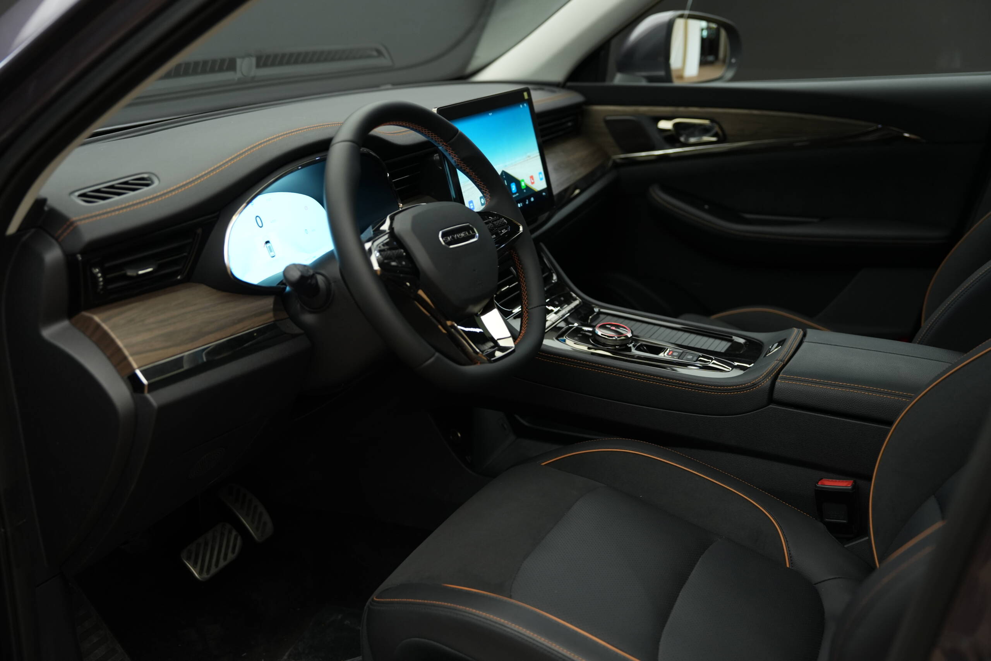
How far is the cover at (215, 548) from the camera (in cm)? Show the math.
Edge pixels: (189, 569), (238, 532)
Actual size: about 9.3 cm
Size in pixels = sqrt((238 - 189)^2 + (569 - 532)^2) = 61 px
Focal length: about 1050 px
Depth = focal length * actual size / size in pixels = 1050 * 9.3 / 61 = 160.1 cm
